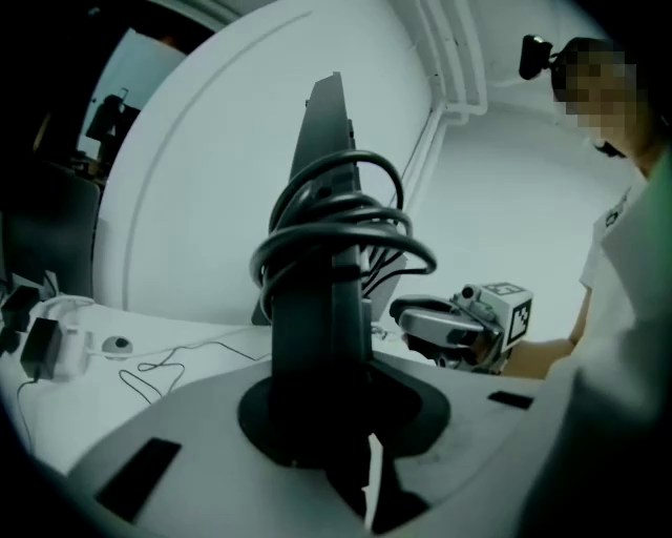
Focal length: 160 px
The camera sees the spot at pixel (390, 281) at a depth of 710 mm.
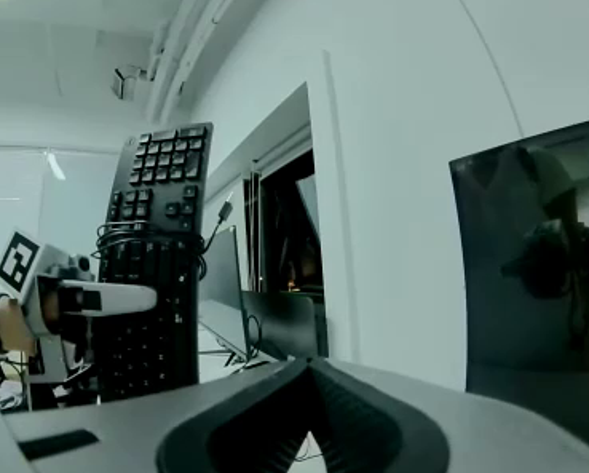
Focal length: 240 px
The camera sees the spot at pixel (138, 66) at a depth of 2122 mm.
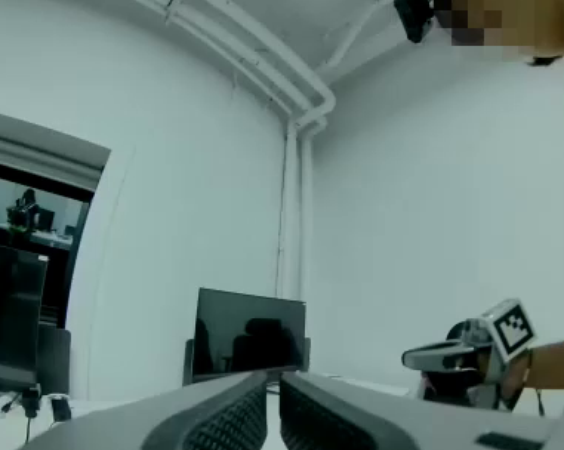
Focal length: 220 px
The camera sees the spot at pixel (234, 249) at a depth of 1225 mm.
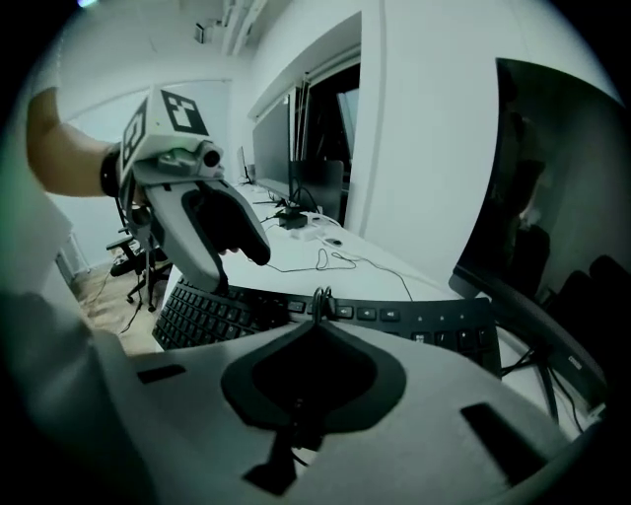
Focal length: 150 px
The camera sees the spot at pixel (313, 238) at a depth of 509 mm.
